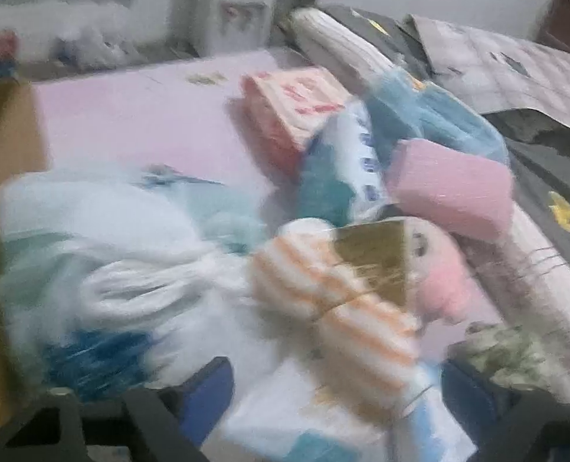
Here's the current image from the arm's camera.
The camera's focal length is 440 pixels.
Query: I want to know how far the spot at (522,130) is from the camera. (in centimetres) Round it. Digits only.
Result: 54
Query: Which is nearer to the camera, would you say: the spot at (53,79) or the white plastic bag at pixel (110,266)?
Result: white plastic bag at pixel (110,266)
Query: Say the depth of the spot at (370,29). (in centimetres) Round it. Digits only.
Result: 62
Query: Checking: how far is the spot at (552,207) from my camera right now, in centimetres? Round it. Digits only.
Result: 44
